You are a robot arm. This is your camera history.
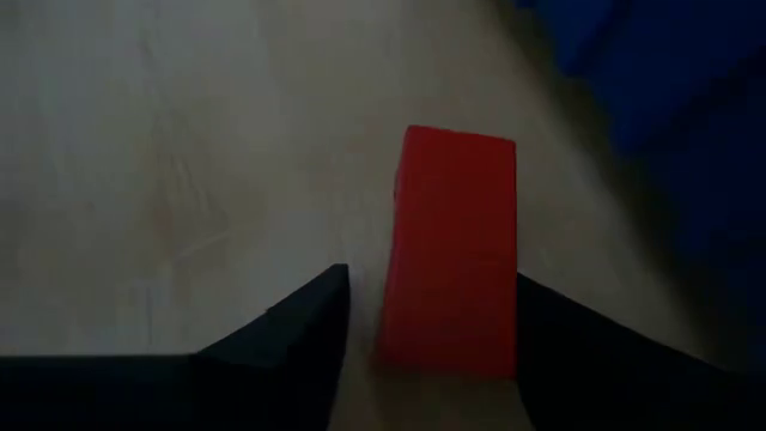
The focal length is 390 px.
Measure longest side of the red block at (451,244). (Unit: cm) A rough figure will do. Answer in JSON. {"answer_cm": 6}
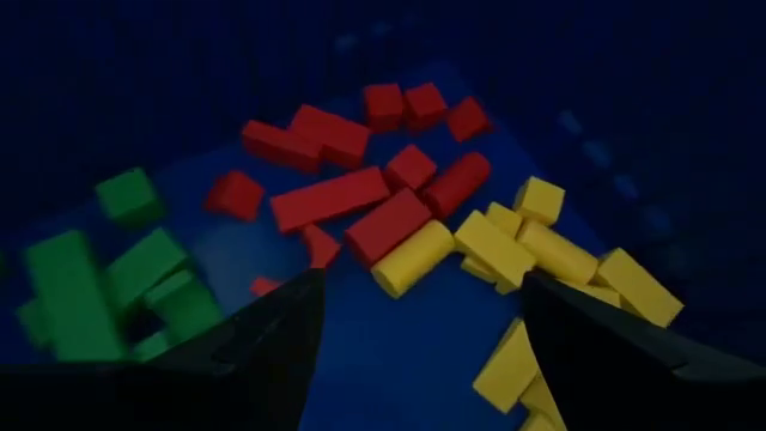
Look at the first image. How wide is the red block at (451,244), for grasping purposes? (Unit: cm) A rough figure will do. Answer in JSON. {"answer_cm": 3}
